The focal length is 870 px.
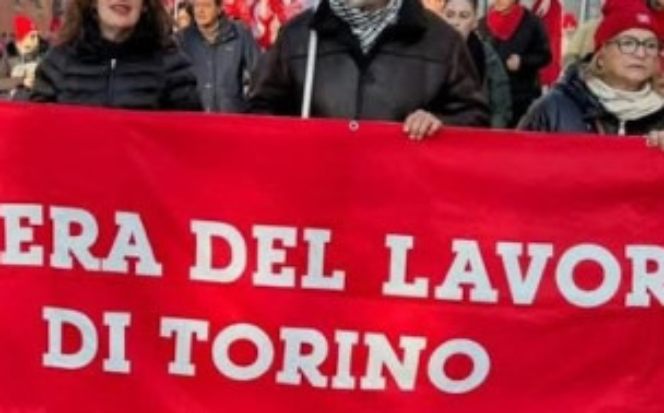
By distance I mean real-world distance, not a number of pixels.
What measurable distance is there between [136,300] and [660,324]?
180 centimetres

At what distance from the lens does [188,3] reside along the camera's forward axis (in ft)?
20.7

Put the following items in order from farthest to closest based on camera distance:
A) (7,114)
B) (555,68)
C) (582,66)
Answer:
(555,68), (582,66), (7,114)

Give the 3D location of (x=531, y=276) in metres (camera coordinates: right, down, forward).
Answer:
(0.67, 0.23, 3.09)

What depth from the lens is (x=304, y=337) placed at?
307 cm

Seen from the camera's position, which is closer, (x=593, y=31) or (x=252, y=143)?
(x=252, y=143)

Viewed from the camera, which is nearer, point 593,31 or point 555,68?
point 593,31

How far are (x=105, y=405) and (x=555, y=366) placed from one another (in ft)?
5.16

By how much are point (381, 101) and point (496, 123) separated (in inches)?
162

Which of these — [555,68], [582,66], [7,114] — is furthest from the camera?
[555,68]

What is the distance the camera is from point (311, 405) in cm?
311

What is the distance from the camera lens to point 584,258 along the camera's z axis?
3.09m

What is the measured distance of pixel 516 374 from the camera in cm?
314

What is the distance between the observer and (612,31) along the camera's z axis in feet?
10.9

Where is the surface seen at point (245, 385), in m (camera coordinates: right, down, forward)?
(-0.31, 0.62, 3.09)

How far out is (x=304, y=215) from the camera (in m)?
3.00

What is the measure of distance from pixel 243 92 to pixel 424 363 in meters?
4.17

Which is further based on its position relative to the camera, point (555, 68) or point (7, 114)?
point (555, 68)

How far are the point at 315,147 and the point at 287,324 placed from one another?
2.05 feet

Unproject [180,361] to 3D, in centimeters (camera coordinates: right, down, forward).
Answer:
(-54, 54, 305)

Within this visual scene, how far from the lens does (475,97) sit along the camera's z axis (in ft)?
10.8

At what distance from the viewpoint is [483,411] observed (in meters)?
3.15

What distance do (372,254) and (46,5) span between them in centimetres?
4308
